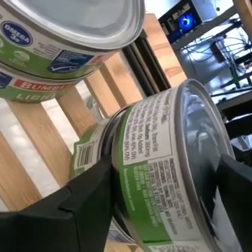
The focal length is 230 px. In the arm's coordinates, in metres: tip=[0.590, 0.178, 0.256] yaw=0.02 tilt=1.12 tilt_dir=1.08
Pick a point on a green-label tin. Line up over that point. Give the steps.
Green-label tin: at (163, 154)
Going straight down, the gripper lands at: (165, 167)
Error right in the picture ≈ -0.021 m
Error up in the picture ≈ -0.006 m (measured parallel to the ground, though from here the point appears above the landing spot)
Picture right, in the arm's axes = (cos(yaw), sin(yaw)) = (cos(0.02), sin(0.02)) = (1.000, 0.020)
Picture up, in the arm's axes = (-sin(yaw), cos(yaw)) = (-0.020, 1.000)
Move = error right × picture right + error up × picture up = -0.021 × (1.000, 0.020) + (-0.006) × (-0.020, 1.000) = (-0.021, -0.006) m
Target = tip + move = (0.590, 0.178) + (-0.021, -0.006) = (0.569, 0.172) m
Length of the move = √((-0.021)² + (-0.006)²) = 0.022 m
Lined up to begin with (within 0.02 m)? 0.022 ≥ 0.02, so no
